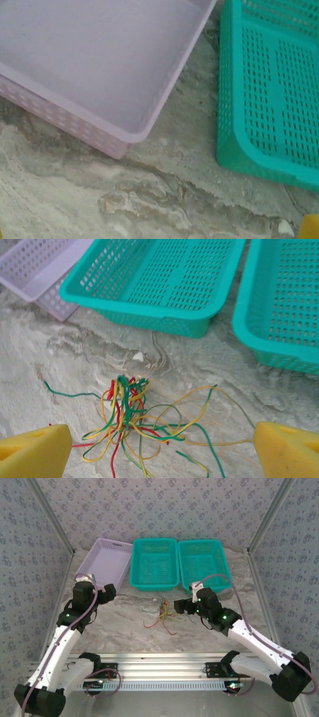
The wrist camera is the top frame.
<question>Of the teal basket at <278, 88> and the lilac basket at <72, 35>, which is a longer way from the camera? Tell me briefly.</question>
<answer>The teal basket.</answer>
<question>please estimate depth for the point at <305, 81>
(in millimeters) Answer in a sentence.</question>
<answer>It's 497 mm away.</answer>
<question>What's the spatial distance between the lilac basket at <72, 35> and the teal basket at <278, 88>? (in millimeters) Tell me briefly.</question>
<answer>Close to 314 mm.</answer>
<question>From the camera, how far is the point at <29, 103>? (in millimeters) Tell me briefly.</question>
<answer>Looks like 299 mm.</answer>
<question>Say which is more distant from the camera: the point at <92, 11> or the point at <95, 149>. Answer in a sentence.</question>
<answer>The point at <92, 11> is further away.</answer>
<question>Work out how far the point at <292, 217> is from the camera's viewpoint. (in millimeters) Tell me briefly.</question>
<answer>Roughly 374 mm.</answer>
